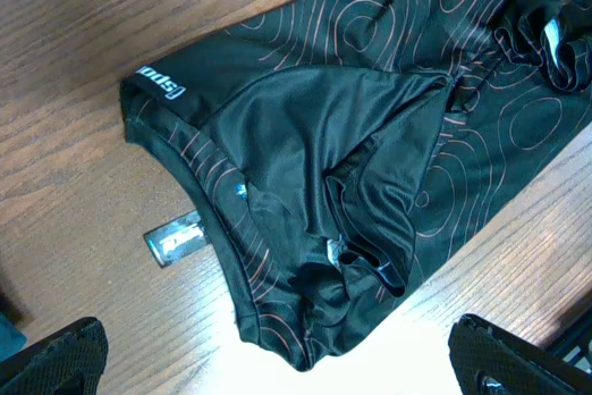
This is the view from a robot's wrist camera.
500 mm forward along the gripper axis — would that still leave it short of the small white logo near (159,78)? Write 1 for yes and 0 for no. 0
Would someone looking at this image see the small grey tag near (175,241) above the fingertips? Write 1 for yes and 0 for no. 1
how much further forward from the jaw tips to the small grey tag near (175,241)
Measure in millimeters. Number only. 181
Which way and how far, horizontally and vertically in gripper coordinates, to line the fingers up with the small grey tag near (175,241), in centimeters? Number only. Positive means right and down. (-8.2, 8.2)
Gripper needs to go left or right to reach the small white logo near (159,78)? left
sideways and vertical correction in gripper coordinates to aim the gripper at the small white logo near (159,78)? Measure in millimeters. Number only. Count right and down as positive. (-89, -37)
